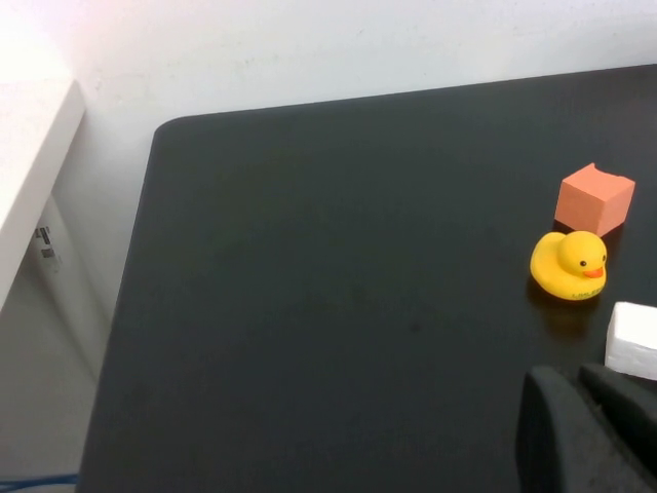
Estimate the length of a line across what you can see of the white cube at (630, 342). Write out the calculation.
Real size ≈ 4.5 cm
Endpoints: (630, 303), (630, 374)
Apparent size = 374 - 303 = 71 px
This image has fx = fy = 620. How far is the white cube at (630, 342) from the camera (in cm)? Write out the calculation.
Depth = focal length * real size / apparent size = 620 * 4.5 / 71 = 39.3 cm
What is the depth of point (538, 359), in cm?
39.9
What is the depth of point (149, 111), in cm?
71.0
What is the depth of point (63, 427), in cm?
107.5
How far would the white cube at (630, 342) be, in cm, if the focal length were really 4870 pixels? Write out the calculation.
Depth = focal length * real size / apparent size = 4870 * 4.5 / 71 = 308.7 cm
